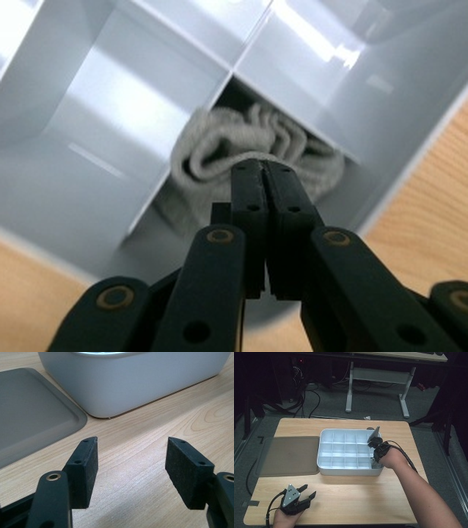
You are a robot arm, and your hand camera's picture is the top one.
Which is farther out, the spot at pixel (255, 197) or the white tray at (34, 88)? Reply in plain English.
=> The white tray at (34, 88) is the more distant one.
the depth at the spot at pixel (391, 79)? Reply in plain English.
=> I'd say 136 mm.
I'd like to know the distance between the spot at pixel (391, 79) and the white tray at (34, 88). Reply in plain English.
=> ~147 mm
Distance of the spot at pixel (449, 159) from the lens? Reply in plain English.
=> 186 mm from the camera.
